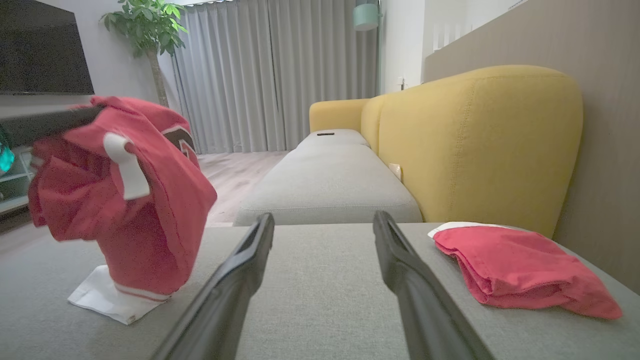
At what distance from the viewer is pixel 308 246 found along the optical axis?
0.408 metres

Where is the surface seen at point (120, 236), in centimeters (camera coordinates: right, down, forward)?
(-20.0, 3.6, 24.2)

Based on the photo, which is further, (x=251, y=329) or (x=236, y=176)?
(x=236, y=176)

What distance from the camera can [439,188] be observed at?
0.652 meters

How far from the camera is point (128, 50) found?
2.869 metres

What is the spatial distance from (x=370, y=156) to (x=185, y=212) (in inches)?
43.47

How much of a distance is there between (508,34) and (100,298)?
126.2cm

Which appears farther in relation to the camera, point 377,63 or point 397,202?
point 377,63

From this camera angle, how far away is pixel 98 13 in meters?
2.451

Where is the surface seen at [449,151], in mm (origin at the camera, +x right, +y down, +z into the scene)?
(318, -120, 604)

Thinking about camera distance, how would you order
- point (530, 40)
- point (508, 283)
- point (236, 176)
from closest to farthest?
point (508, 283) < point (530, 40) < point (236, 176)

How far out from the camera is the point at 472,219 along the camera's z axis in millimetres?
617

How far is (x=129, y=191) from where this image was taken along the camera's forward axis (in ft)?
0.683

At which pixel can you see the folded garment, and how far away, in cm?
(520, 272), 28.4 cm

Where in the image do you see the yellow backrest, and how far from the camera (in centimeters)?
(475, 145), 55.9 centimeters

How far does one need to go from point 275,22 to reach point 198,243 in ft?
13.286

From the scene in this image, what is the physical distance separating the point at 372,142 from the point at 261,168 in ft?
4.609

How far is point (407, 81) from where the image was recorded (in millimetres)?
2046

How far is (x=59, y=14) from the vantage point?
195.7 cm
